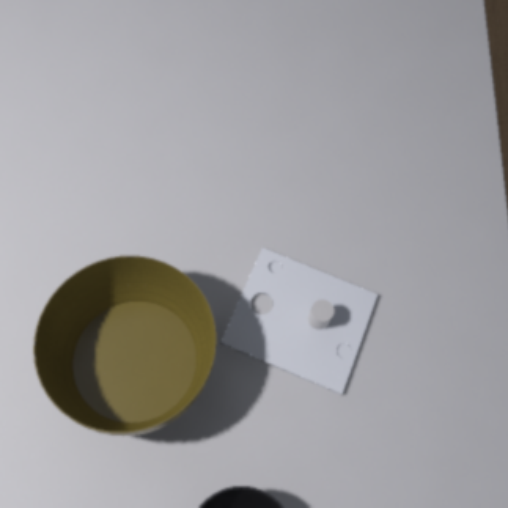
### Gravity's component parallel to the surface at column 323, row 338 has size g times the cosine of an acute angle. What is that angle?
90 deg.

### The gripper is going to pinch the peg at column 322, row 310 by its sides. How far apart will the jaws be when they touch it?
3.1 centimetres.

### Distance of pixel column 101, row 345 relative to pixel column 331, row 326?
31.9 centimetres.

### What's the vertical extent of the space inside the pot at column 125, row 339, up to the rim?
11.2 centimetres.

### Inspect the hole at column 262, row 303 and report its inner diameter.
3.3 centimetres.

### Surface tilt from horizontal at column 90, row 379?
0 deg.

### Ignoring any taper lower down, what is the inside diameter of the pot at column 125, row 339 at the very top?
21.6 centimetres.

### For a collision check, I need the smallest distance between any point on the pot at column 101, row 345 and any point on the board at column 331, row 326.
2.8 centimetres.

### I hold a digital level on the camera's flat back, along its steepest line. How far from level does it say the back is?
21 deg.

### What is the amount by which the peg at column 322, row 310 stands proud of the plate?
4.3 centimetres.

